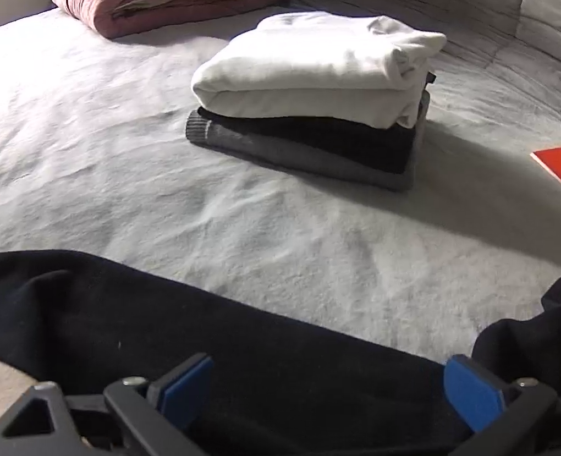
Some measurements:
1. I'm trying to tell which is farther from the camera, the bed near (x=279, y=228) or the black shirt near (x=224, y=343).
Looks like the bed.
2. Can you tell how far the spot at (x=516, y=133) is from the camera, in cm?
Somewhere near 43.3 cm.
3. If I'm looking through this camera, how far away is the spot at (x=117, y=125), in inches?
It's roughly 15.3 in from the lens.
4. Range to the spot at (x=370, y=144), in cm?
30.3 cm from the camera.
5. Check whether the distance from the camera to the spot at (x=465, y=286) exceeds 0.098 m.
yes
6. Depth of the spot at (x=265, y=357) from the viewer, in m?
Maybe 0.192 m.
